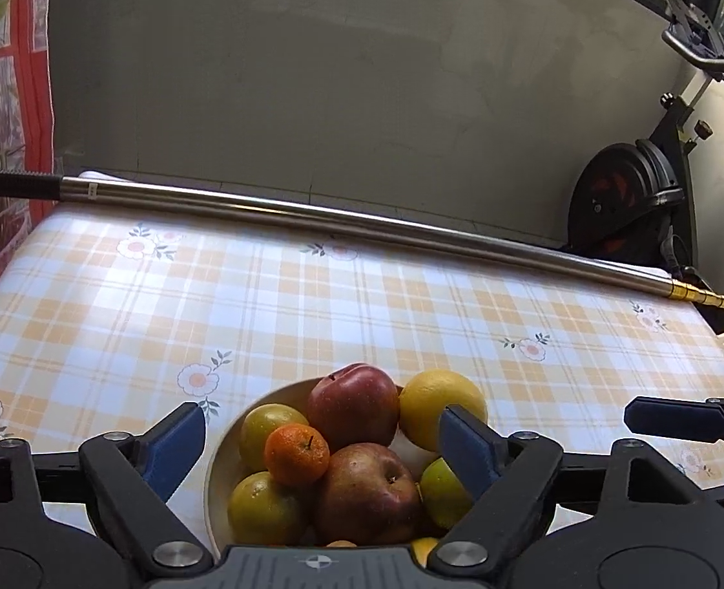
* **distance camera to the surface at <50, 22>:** 1094 mm
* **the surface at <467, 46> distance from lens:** 1321 mm
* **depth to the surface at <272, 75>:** 1335 mm
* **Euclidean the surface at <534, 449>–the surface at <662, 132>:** 1450 mm
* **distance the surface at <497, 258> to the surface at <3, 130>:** 832 mm
